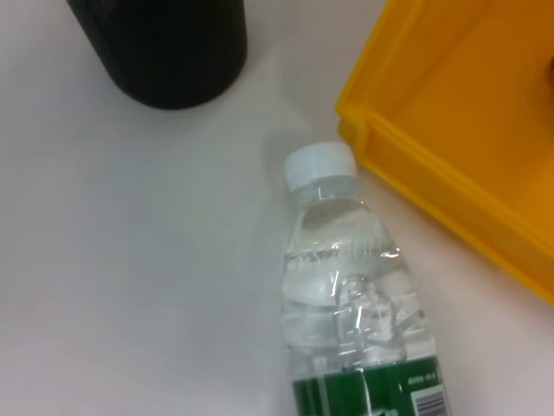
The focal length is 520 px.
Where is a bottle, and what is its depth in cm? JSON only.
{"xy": [174, 54], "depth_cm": 23.6}
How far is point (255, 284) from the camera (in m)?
0.25
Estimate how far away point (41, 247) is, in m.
0.26
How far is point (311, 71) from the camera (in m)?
0.29
